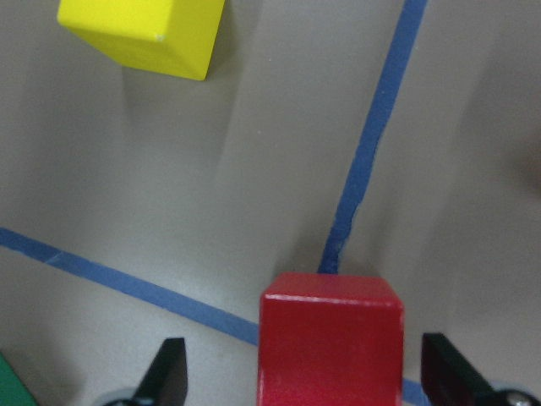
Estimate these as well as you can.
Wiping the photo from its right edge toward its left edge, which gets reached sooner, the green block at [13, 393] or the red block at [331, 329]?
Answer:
The red block
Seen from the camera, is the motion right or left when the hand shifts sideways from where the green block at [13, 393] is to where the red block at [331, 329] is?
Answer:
Right
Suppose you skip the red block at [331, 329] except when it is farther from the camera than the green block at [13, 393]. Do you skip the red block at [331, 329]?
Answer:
Yes
